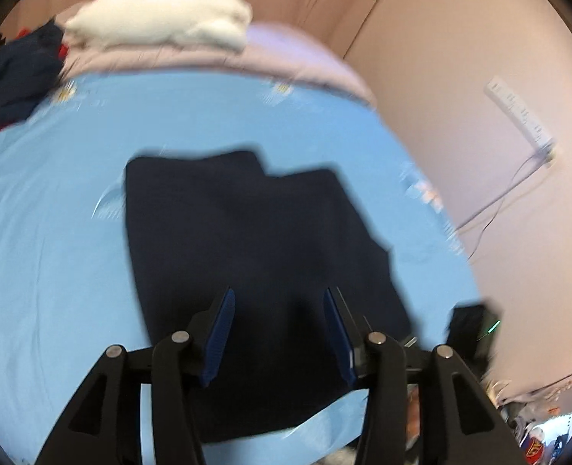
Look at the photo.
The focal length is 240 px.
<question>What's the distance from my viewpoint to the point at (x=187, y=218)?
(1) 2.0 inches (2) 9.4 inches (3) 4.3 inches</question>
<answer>(2)</answer>
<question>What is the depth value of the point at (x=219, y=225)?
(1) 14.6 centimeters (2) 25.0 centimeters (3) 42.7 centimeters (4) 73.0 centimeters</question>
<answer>(2)</answer>
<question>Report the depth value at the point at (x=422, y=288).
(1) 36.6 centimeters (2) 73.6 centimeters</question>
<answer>(1)</answer>
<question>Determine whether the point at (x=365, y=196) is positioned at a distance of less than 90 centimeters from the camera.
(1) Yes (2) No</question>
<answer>(1)</answer>
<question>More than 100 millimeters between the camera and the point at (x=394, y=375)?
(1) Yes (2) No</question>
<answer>(2)</answer>
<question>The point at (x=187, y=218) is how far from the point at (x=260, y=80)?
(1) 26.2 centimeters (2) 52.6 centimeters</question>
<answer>(2)</answer>
